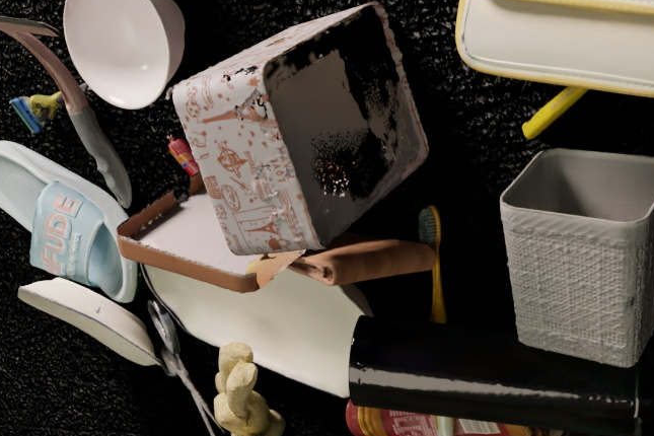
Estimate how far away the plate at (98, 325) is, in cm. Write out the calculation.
Edge pixels: (20, 286), (159, 363)
Physical size across the view: about 16.6 cm
Size in pixels = sqrt((159 - 20)^2 + (363 - 286)^2) = 159 px
Focal length: about 930 px
Distance from the camera = focal length * physical size / size in pixels = 930 * 16.6 / 159 = 97.1 cm
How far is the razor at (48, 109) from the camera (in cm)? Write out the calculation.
Edge pixels: (27, 127), (86, 83)
Physical size across the view: about 7.3 cm
Size in pixels = sqrt((86 - 27)^2 + (127 - 83)^2) = 74 px
Distance from the camera = focal length * physical size / size in pixels = 930 * 7.3 / 74 = 91.7 cm
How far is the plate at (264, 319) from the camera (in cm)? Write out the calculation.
Edge pixels: (142, 271), (356, 324)
Physical size across the view: about 19.9 cm
Size in pixels = sqrt((356 - 142)^2 + (324 - 271)^2) = 220 px
Distance from the camera = focal length * physical size / size in pixels = 930 * 19.9 / 220 = 84.1 cm
